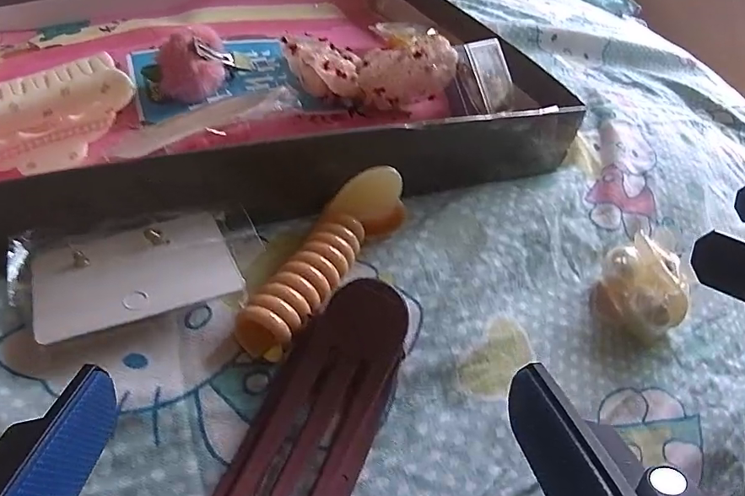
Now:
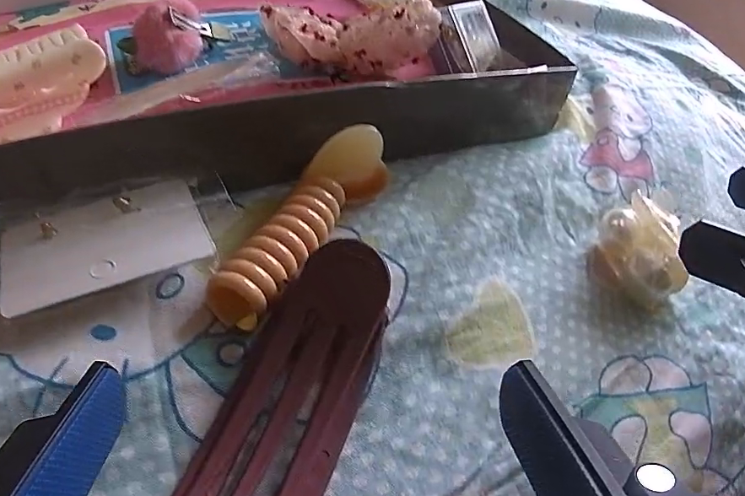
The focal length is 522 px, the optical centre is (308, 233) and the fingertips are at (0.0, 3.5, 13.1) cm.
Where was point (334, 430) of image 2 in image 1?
[353, 457]
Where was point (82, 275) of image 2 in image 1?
[114, 305]
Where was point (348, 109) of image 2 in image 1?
[367, 148]
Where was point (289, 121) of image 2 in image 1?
[311, 157]
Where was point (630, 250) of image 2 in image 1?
[632, 286]
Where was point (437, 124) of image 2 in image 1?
[451, 161]
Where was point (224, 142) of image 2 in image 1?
[248, 176]
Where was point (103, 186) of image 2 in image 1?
[133, 217]
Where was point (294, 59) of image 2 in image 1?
[314, 93]
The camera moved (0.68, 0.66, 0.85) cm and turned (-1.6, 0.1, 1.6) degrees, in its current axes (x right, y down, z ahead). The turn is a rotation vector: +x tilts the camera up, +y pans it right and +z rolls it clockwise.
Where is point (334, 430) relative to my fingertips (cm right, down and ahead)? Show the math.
Match in image 1: (353, 457)
Lens distortion: significant, but it mostly cancels in the depth
Without the rotation = (353, 457) rotated by (1.6, -0.1, -1.6) degrees = (358, 439)
Shift in x = 358 − 334 = 24 px
Pixels from centre = 358 − 308 = 50 px
Depth = (focal length × move right − pixels from centre × move ahead) ÷ shift = (522 × 0.68 − 50 × 0.85) ÷ 24 = (354.96 − 42.5) ÷ 24 = 312.46 ÷ 24 = 13.0 cm
Right of the camera ≈ 0.7 cm
Down from the camera ≈ 5.2 cm
From the fingertips = (right, down, depth) − fingertips = (0.7, 5.2, 13.0) − (0.0, 3.5, 13.1) = (0.7, 1.7, -0.1) cm
Would the fingertips close on that exact spot? maybe
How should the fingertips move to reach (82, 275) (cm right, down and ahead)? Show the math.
Match in image 1: (114, 305)
Lens distortion: too large to triangulate
Estimated depth ≈ 13.2 cm
Right of the camera ≈ -6.1 cm
Down from the camera ≈ 1.1 cm
From the fingertips = (right, down, depth) − fingertips = (-6.1, 1.1, 13.2) − (0.0, 3.5, 13.1) = (-6.1, -2.4, 0.1) cm
Would the fingertips close on that exact spot? no
